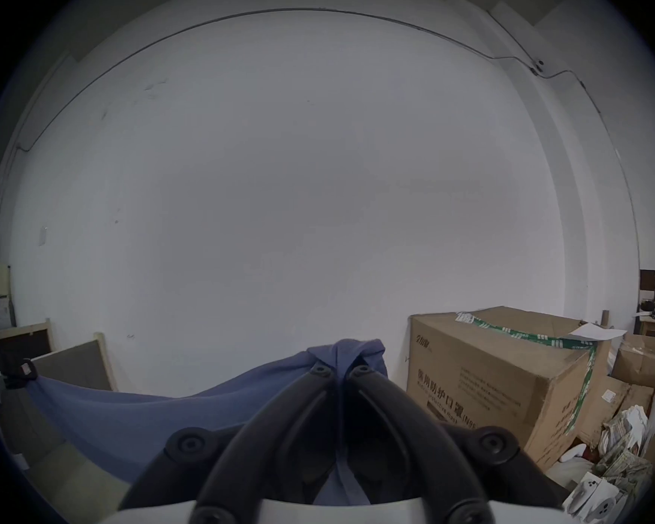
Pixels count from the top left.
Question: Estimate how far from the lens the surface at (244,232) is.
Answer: 75.5 cm.

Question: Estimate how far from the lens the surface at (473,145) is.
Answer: 85.3 cm.

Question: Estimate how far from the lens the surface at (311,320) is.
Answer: 75.8 cm.

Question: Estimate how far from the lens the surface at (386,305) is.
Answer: 78.2 cm.

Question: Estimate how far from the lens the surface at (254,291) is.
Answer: 74.7 cm.

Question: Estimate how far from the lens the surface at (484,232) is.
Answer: 82.8 cm.

